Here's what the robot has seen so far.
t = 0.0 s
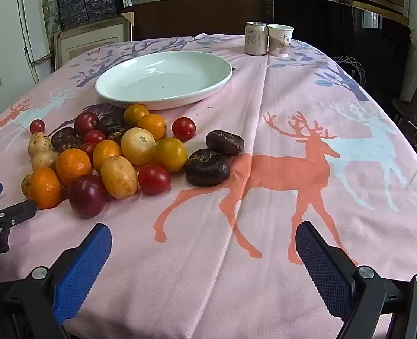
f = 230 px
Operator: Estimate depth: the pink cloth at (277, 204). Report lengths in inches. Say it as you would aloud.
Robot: Eight inches
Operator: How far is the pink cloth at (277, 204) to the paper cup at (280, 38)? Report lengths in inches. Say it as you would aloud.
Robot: Twenty inches
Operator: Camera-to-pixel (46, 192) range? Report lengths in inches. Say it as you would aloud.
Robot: Seven inches
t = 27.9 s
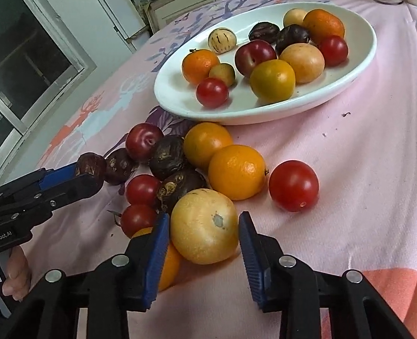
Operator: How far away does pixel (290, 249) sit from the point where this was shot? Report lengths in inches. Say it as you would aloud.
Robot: Five inches
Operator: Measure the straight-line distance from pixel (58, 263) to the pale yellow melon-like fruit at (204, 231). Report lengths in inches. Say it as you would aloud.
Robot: Seven inches
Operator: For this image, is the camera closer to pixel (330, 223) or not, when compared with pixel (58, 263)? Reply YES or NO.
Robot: YES
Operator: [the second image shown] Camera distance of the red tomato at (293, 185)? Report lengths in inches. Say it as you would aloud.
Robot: Five inches
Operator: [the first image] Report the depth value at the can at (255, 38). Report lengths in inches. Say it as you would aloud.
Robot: Twenty-one inches
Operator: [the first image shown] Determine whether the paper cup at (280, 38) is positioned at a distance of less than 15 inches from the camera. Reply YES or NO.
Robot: NO
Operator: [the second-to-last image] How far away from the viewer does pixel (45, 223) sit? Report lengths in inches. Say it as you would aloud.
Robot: Seven inches
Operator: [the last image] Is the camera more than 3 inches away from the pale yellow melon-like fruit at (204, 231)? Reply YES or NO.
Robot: YES
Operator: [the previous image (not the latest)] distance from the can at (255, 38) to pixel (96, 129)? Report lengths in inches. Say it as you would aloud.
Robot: Eighteen inches
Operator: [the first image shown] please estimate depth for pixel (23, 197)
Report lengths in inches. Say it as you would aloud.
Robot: Nine inches
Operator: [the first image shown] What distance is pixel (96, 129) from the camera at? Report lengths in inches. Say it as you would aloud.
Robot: Twelve inches
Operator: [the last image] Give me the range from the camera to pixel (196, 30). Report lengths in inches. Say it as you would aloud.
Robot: Eighteen inches
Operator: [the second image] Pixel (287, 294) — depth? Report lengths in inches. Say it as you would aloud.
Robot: Three inches
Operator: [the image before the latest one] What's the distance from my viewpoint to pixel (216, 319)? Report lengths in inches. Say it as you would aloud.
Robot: Five inches
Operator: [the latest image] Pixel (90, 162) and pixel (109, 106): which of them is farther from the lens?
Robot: Pixel (109, 106)
